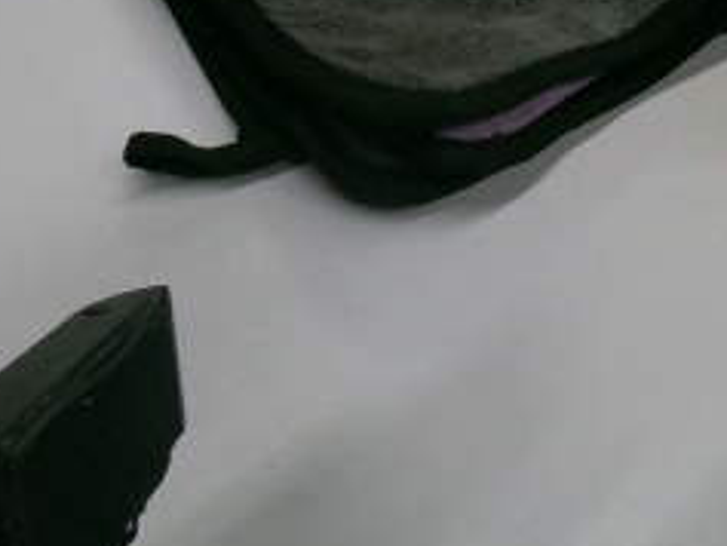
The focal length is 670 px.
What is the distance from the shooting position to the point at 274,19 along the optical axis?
0.178 m

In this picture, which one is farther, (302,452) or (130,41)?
(130,41)

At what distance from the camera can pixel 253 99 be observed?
190 mm

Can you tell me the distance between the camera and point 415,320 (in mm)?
159

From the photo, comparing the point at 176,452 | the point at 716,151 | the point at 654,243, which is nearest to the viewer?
the point at 176,452

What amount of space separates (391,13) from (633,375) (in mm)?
122

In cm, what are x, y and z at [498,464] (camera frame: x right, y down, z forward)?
(2.9, 4.1, 14.0)

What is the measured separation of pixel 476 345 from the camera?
157 millimetres

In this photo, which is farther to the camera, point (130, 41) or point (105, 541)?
point (130, 41)

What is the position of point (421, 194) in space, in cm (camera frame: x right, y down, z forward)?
(1.6, -2.1, 17.9)

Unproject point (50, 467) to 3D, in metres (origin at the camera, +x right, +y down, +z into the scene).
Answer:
(-0.030, 0.019, 0.065)

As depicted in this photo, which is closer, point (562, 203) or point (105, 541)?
point (105, 541)

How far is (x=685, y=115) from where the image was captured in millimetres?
212

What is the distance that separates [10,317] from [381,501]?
9.2cm

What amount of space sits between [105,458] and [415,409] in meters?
0.082

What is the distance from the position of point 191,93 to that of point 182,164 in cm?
3.3

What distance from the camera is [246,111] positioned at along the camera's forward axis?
0.629ft

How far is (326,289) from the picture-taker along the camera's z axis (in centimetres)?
16.3

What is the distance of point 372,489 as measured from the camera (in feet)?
0.445

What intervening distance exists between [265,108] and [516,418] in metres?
0.107

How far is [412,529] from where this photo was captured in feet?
0.431

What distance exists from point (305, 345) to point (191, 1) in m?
0.124

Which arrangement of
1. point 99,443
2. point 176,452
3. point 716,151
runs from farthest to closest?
point 716,151, point 176,452, point 99,443
